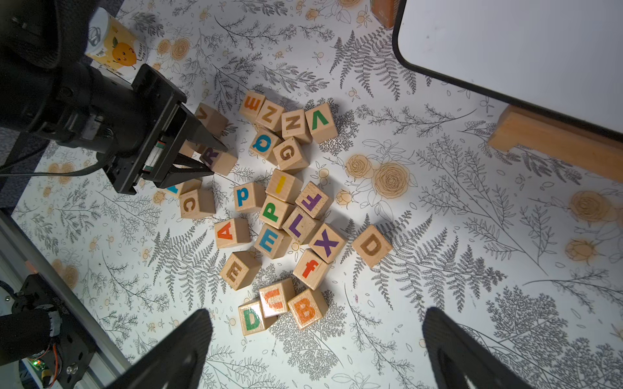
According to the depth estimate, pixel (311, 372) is 24.3 cm from the camera.
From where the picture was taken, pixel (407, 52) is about 20.4 cm away.
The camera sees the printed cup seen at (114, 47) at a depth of 35.1 cm.
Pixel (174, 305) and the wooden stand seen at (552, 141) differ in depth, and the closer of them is the wooden stand seen at (552, 141).
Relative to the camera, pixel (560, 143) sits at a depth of 16.8 cm.
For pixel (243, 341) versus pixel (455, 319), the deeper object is pixel (243, 341).
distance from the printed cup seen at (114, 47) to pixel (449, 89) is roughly 50.0 cm
